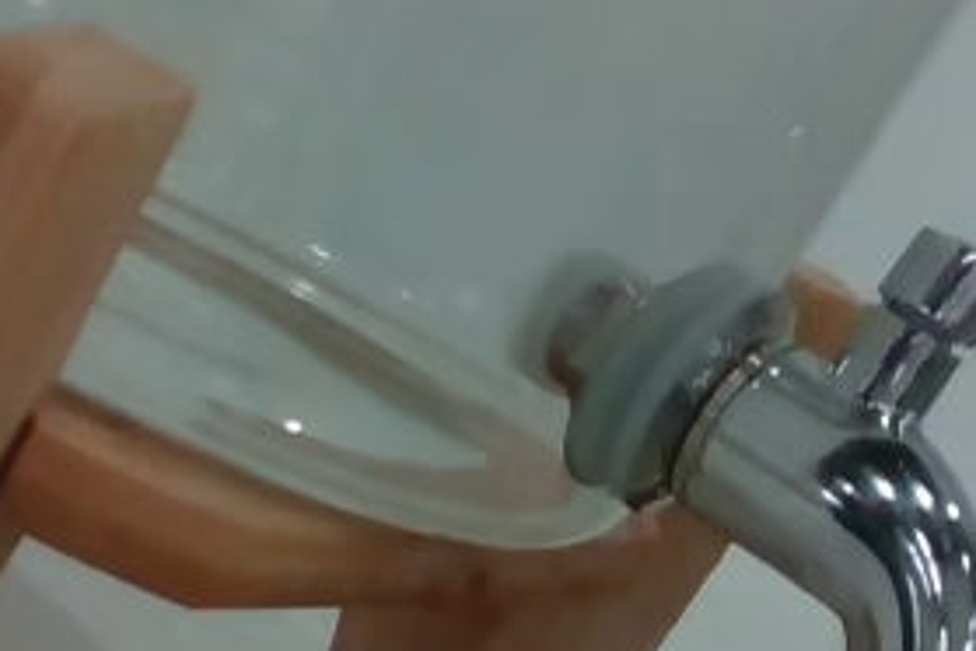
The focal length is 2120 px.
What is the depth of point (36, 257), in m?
0.198
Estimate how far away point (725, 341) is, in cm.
24.7
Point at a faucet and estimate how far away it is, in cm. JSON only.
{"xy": [802, 453], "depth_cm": 24.2}
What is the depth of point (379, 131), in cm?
24.7
